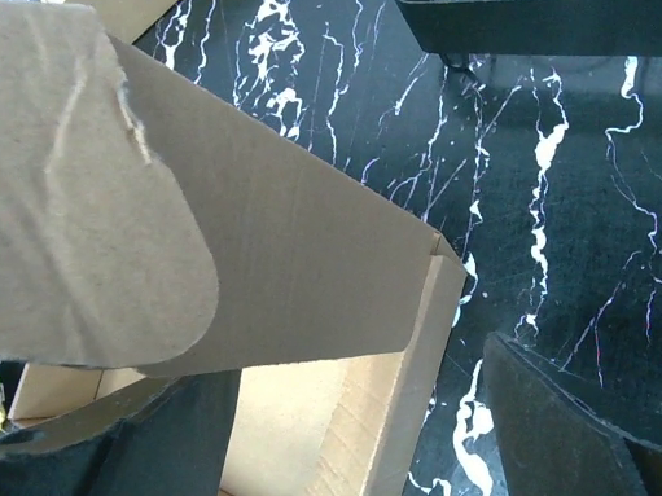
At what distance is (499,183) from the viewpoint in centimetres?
29.1

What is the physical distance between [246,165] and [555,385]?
3.21 inches

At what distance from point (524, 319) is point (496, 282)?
25mm

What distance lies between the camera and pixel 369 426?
239 mm

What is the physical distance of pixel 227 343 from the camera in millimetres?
125

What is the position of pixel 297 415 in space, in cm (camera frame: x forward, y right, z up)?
(31.8, -2.1, -10.6)

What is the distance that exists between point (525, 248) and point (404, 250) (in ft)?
0.332

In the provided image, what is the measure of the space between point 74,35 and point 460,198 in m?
0.251

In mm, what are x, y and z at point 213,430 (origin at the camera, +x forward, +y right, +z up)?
(122, -28, -44)

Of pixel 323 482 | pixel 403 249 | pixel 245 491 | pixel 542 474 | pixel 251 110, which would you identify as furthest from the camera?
pixel 251 110

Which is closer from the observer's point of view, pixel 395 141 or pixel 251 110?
pixel 395 141

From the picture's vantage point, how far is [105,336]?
67mm

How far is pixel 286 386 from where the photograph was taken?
32.6cm

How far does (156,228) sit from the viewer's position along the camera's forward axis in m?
0.076

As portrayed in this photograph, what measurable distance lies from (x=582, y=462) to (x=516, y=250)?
21.2cm

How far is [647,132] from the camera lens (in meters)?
0.260

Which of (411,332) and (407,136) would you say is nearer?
(411,332)

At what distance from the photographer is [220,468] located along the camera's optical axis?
12.9 centimetres

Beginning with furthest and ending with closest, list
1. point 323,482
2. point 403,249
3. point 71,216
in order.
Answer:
point 323,482, point 403,249, point 71,216

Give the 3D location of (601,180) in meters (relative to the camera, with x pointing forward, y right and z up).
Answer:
(0.265, 0.146, 0.036)

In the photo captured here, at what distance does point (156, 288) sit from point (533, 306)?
237mm

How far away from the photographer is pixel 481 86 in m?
0.310

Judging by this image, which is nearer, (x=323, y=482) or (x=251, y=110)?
(x=323, y=482)
